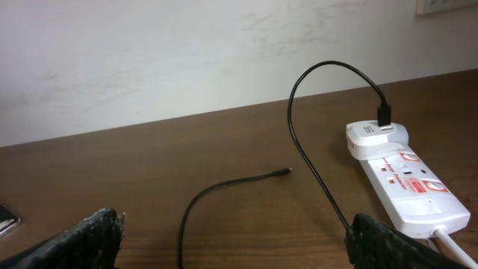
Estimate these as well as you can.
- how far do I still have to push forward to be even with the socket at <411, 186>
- 0.148m
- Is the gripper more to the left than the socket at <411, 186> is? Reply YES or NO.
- YES
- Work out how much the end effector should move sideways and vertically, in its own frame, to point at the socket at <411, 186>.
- right 0.193m, down 0.093m
